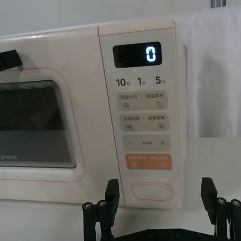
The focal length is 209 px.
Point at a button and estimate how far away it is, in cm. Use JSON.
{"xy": [151, 191], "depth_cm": 27.6}
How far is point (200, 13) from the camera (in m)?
0.497
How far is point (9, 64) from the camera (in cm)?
22.9
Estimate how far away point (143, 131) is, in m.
0.248
